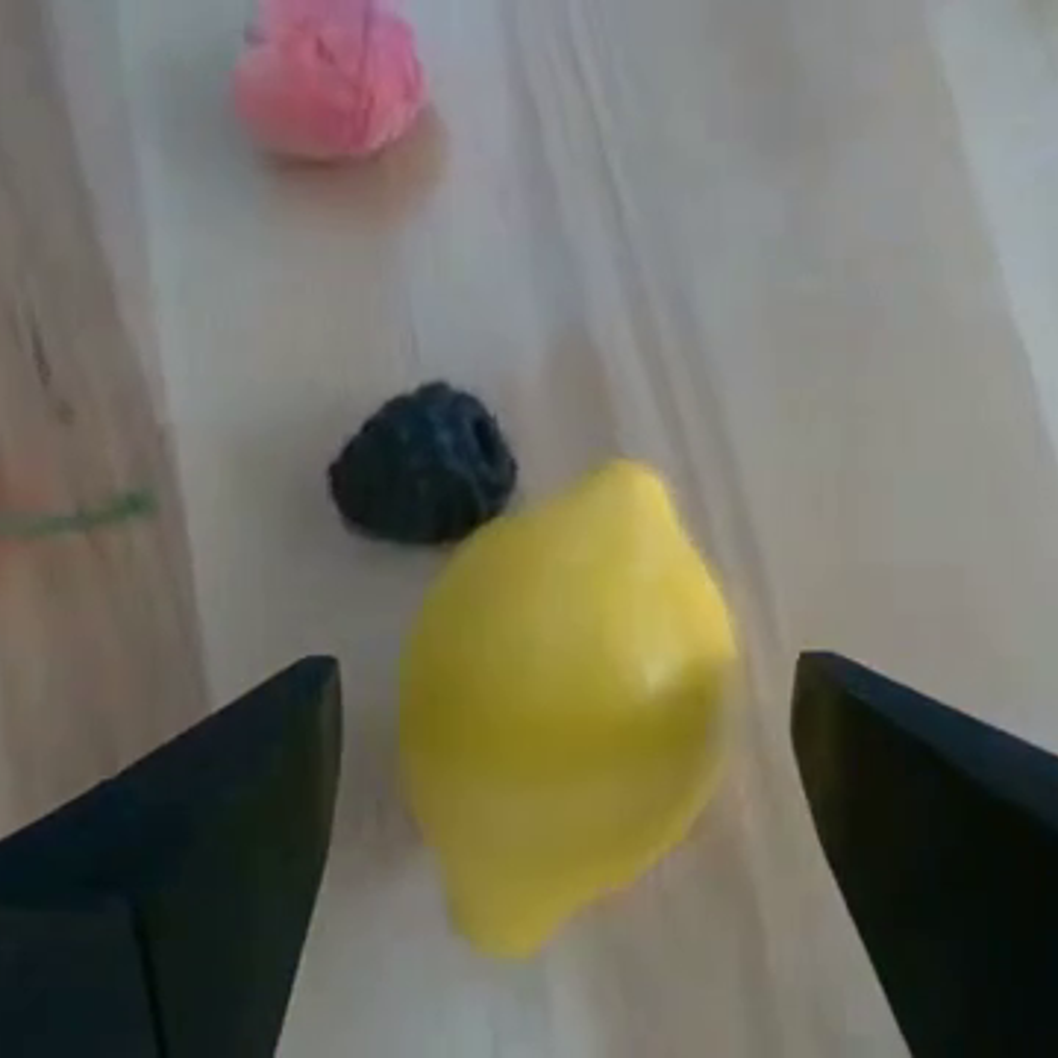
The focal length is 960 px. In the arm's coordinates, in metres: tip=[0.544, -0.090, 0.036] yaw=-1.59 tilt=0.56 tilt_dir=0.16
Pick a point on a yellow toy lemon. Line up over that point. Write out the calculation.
Yellow toy lemon: pixel (565, 697)
Spot straight below the gripper: (580, 691)
Error right in the picture: about -0.001 m
Error up in the picture: about -0.001 m
Picture right, in the arm's axes = (cos(yaw), sin(yaw)) = (cos(-1.59), sin(-1.59)) = (-0.019, -1.000)
Picture up, in the arm's axes = (-sin(yaw), cos(yaw)) = (1.000, -0.019)
Move = error right * picture right + error up * picture up = -0.001 * (-0.019, -1.000) + (-0.001) * (1.000, -0.019) = (-0.001, 0.001) m
Goal = tip + move = (0.544, -0.090) + (-0.001, 0.001) = (0.543, -0.089) m
Length of the move = sqrt((-0.001)^2 + 0.001^2) = 0.001 m
Lined up before the move (within 0.02 m)? 0.001 < 0.02, so yes
